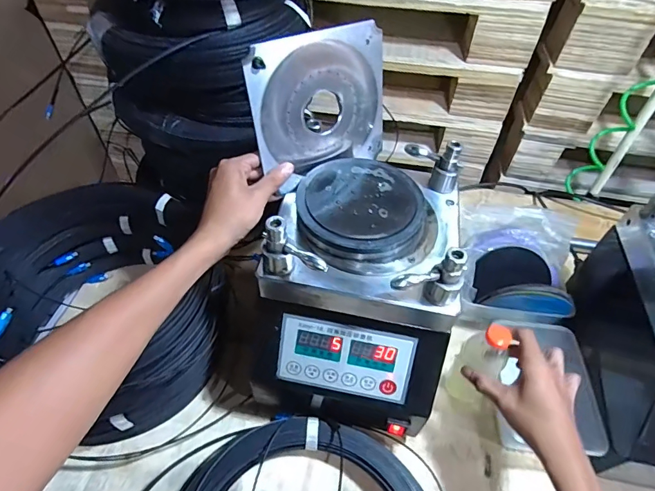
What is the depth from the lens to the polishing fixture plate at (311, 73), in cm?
48.2
